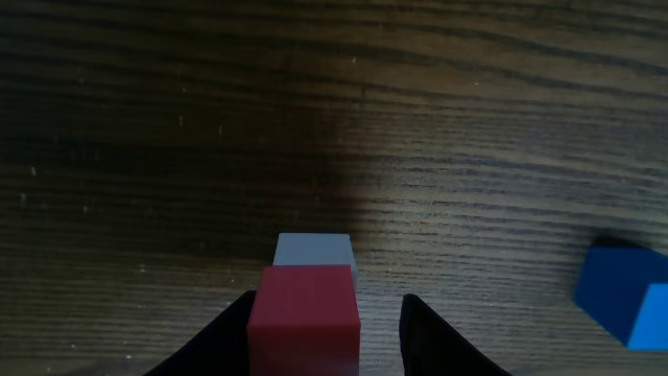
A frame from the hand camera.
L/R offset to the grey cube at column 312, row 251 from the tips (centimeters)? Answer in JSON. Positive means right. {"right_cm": -0.6}
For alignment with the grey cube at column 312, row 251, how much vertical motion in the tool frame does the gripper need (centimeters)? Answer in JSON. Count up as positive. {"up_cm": 0.8}
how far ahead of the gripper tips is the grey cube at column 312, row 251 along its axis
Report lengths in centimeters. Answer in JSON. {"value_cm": 1.8}
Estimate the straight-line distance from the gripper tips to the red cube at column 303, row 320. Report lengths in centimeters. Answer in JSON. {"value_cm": 2.8}
